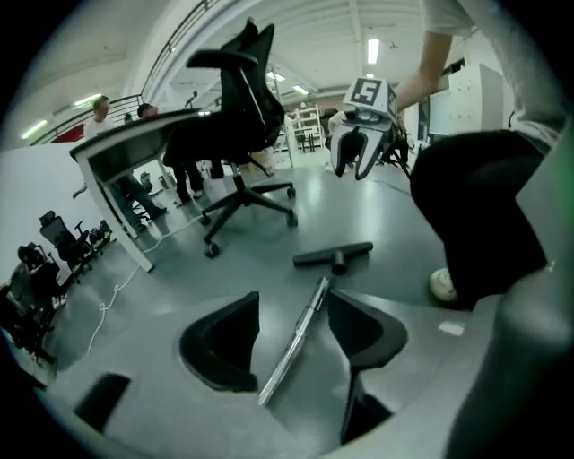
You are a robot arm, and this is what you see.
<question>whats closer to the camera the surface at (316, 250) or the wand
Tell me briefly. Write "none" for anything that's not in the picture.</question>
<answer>The wand, by the look of it.</answer>
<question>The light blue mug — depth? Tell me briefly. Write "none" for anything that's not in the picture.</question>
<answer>none</answer>
